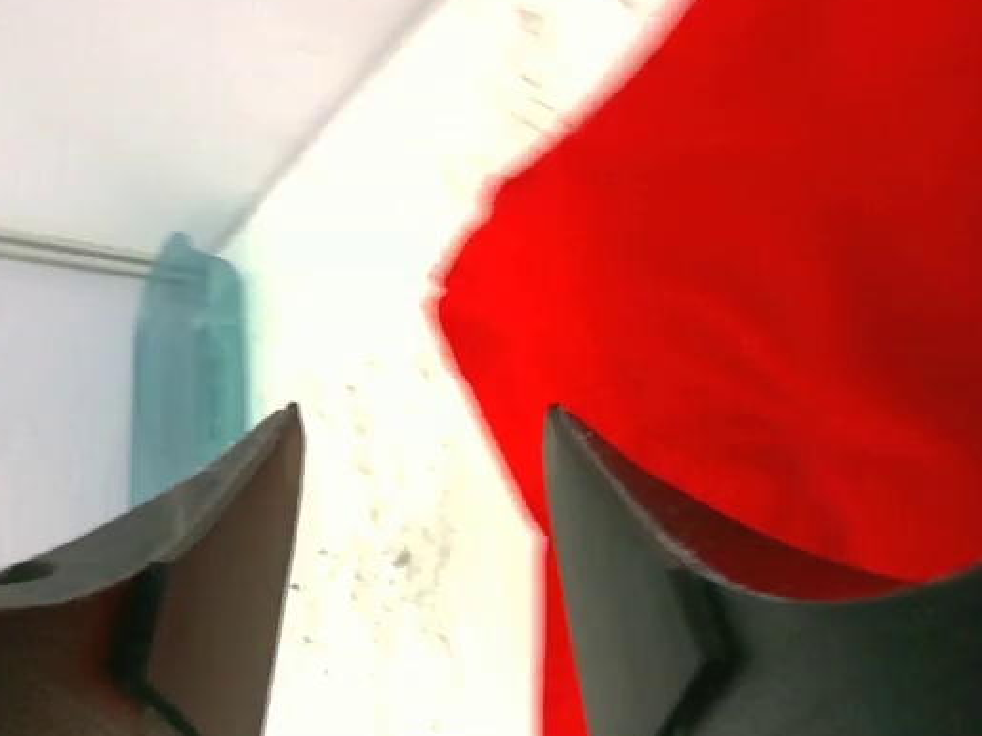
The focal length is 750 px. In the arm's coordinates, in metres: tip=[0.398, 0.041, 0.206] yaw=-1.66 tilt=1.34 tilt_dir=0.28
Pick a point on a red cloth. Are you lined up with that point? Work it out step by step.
Red cloth: at (771, 269)
Going straight down, the gripper lands at: (691, 449)
Error right in the picture ≈ 0.034 m
Error up in the picture ≈ 0.037 m
Picture right, in the arm's axes = (cos(yaw), sin(yaw)) = (cos(-1.66), sin(-1.66)) = (-0.089, -0.996)
Picture up, in the arm's axes = (-sin(yaw), cos(yaw)) = (0.996, -0.089)
Move = error right * picture right + error up * picture up = 0.034 * (-0.089, -0.996) + 0.037 * (0.996, -0.089) = (0.034, -0.037) m
New position = tip + move = (0.398, 0.041) + (0.034, -0.037) = (0.432, 0.004) m
Length of the move = sqrt(0.034^2 + (-0.037)^2) = 0.050 m
Lined up (within 0.02 m)? 0.050 >= 0.02, so no
